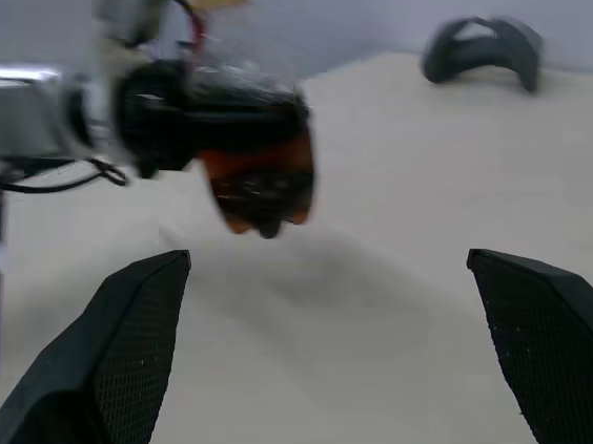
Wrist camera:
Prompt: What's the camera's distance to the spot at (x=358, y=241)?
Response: Depth: 32.9 cm.

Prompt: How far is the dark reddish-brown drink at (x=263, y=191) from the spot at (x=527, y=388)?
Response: Best guess: 17.6 cm.

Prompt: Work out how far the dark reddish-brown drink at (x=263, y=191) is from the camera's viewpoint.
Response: Its depth is about 23.6 cm.

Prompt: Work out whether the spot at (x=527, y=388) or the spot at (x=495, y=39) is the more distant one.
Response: I'd go with the spot at (x=495, y=39).

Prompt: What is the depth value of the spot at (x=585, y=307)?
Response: It's about 6.8 cm away.

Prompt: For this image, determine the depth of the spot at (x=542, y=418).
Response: The depth is 7.5 cm.

